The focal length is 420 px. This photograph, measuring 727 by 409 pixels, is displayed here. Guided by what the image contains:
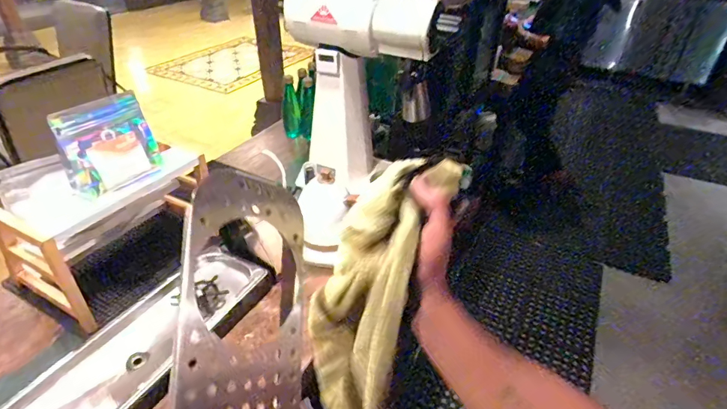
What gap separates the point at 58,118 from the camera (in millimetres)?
671

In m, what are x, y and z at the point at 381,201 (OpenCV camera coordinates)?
(0.016, -0.003, 0.389)

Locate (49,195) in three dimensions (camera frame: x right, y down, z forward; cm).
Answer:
(-55.4, -1.5, 74.9)

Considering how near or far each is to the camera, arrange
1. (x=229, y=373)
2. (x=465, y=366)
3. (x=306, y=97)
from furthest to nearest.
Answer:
(x=306, y=97), (x=465, y=366), (x=229, y=373)

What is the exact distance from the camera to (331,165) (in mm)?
1119

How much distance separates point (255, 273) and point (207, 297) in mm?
100

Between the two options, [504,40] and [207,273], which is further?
[504,40]

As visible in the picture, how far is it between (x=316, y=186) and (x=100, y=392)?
20.24 inches

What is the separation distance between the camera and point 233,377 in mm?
357

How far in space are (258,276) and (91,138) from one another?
383 mm

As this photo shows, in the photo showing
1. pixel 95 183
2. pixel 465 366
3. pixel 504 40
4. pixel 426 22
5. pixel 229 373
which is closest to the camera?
pixel 229 373

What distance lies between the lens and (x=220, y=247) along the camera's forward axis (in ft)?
2.973

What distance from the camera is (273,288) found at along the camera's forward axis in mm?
858

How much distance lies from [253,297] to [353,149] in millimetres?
446

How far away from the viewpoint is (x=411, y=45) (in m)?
0.884

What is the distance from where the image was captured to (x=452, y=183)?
0.388 meters

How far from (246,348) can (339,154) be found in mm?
524

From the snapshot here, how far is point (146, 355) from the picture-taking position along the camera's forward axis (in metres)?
0.735

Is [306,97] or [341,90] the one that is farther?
[306,97]

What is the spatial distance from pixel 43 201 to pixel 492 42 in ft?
6.295

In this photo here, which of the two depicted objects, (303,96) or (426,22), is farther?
(303,96)

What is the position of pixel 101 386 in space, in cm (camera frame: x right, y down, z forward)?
(-42.1, 29.3, 68.2)

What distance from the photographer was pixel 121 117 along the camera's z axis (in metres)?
0.748
